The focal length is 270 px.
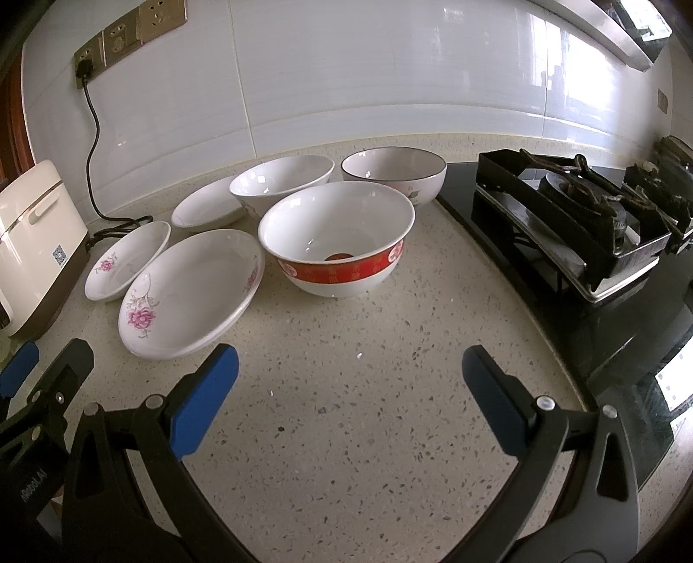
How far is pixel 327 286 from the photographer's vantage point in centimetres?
21.8

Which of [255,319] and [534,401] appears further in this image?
[255,319]

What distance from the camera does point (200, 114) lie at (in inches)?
14.98

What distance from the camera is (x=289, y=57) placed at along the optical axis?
0.353 meters

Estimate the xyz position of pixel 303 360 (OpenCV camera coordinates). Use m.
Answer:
(-0.036, 0.066, 0.211)

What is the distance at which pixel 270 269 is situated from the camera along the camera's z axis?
0.995 ft

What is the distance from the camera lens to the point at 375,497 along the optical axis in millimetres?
128

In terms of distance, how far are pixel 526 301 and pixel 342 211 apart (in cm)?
22.0

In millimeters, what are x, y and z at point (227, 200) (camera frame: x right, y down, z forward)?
(-223, -146, 445)

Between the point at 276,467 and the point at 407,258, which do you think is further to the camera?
the point at 407,258

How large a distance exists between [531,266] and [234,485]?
0.351 meters

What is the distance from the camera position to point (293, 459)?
0.150 m

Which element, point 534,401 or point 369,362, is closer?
point 534,401

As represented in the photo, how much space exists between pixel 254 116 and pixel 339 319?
1.383 ft

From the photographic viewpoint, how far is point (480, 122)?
1.624 ft

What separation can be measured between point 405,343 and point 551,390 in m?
0.137

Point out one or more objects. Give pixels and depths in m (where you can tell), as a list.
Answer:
- red-banded bowl (338, 238): 0.294 m
- gas hob (575, 216)
- dark-rimmed bowl (394, 173): 0.375 m

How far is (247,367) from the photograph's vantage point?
0.208 m
